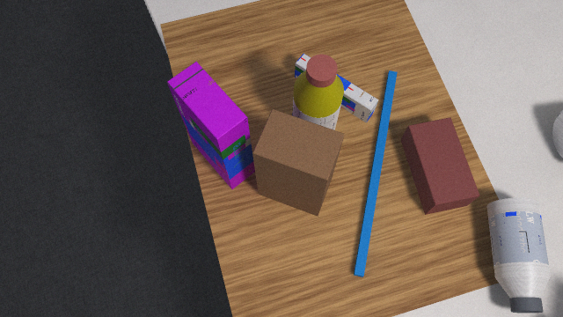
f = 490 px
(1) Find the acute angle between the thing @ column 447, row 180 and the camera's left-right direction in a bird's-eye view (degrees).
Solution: 78
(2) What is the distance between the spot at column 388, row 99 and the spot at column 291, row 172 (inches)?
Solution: 8
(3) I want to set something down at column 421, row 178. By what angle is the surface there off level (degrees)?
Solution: 89
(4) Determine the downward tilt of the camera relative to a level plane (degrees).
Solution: 69
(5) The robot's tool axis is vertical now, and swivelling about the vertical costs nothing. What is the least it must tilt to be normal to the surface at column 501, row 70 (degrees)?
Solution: 0
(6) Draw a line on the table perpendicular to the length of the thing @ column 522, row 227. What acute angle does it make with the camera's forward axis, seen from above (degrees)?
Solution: 88
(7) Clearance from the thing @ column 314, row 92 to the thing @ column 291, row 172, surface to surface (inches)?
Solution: 1
